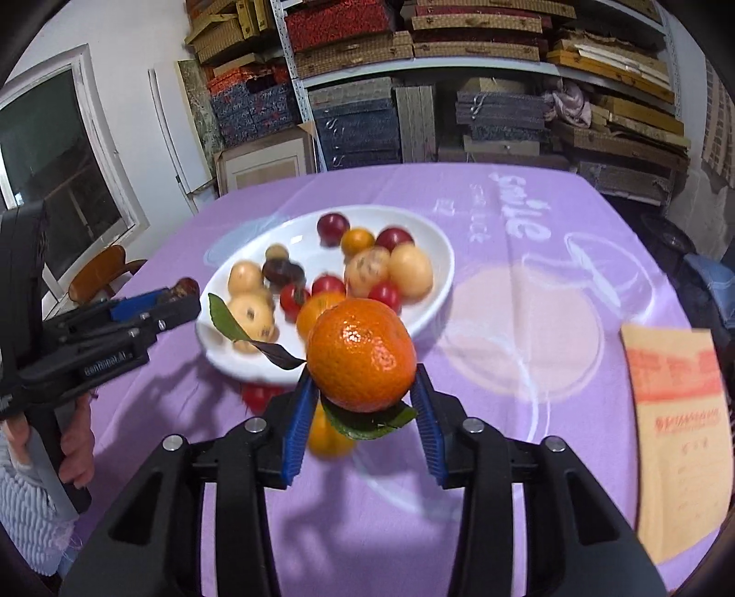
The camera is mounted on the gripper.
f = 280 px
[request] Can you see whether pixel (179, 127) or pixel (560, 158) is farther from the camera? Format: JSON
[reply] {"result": "pixel (179, 127)"}
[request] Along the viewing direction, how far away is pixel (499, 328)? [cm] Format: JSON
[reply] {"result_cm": 21.8}
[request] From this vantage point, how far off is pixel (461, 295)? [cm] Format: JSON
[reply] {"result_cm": 25.4}
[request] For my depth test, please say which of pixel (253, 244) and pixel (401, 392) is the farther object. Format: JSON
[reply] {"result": "pixel (253, 244)"}
